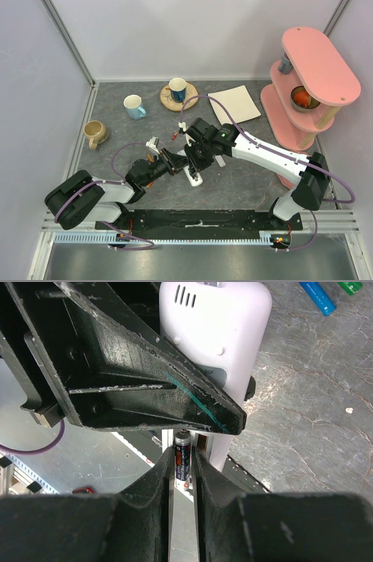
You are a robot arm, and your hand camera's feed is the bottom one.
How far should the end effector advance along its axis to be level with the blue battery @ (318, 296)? 12.5 cm
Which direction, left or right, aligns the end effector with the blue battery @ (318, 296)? right
